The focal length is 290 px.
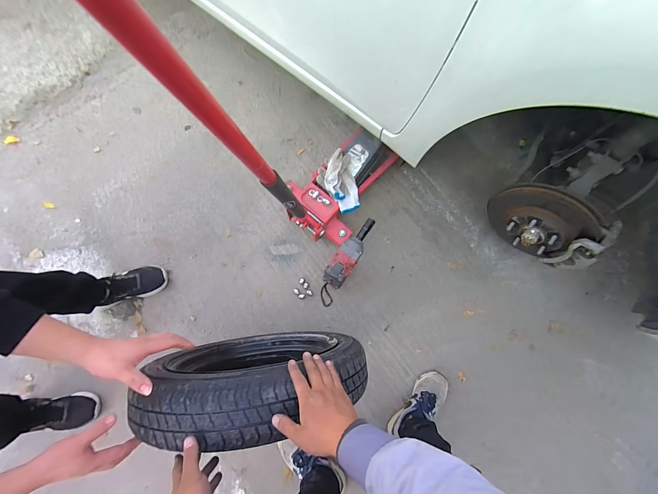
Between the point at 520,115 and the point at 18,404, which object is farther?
the point at 520,115

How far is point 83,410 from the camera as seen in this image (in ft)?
3.15

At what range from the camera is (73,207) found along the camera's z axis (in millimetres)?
1183

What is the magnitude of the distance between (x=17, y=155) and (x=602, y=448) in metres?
2.54

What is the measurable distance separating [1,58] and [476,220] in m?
2.30

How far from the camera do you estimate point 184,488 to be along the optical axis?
1.394 feet

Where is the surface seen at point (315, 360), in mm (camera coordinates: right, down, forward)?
(-26, 222, 563)

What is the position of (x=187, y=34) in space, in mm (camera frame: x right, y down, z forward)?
(-687, -1031, 1396)

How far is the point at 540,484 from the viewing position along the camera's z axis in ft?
3.28

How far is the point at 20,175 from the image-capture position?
1.20 metres

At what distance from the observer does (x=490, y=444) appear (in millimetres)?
1019

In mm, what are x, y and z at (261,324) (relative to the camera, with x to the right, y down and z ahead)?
(-253, 293, 1081)

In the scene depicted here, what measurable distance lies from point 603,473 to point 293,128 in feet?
5.71

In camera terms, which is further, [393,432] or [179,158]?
[179,158]

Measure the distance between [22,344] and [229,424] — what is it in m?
0.34

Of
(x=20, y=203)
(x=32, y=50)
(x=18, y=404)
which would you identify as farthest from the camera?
(x=32, y=50)

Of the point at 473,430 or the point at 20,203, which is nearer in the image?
the point at 473,430

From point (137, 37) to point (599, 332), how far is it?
1.58 meters

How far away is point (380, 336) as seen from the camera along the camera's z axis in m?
1.09

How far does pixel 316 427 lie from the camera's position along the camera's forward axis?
446 mm

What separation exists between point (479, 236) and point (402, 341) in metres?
0.54

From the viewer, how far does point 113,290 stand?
3.316 ft

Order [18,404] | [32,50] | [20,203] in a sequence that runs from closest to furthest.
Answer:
[18,404]
[20,203]
[32,50]
